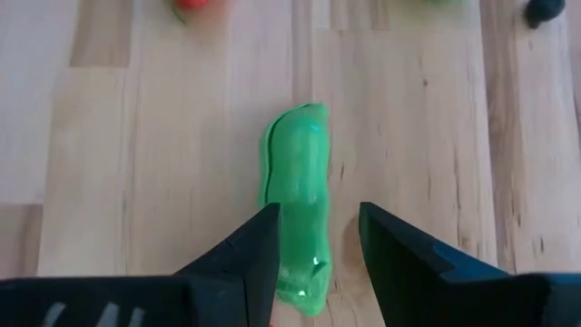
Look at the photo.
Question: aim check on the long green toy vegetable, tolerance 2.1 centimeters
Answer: yes

